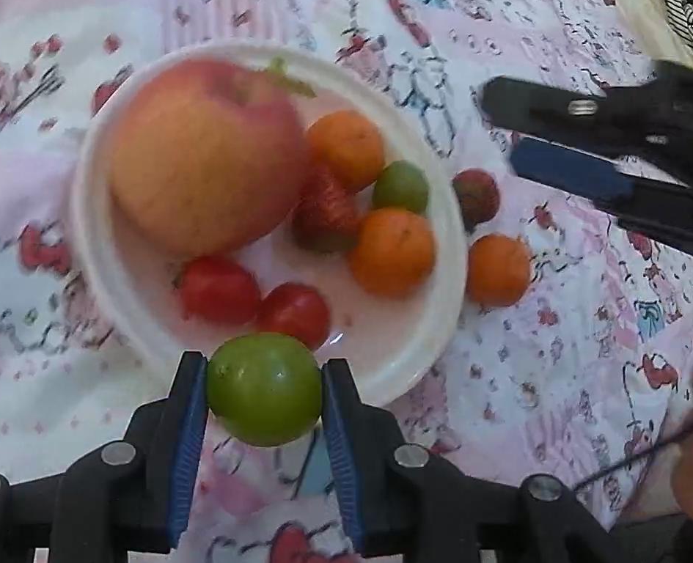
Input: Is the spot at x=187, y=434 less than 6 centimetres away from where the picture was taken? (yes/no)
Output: No
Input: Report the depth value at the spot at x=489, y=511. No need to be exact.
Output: Approx. 7 centimetres
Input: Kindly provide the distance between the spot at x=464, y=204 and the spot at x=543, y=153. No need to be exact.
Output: Approx. 8 centimetres
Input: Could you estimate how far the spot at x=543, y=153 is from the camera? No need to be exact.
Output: Approx. 19 centimetres
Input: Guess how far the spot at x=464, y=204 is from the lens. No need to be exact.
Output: Approx. 26 centimetres
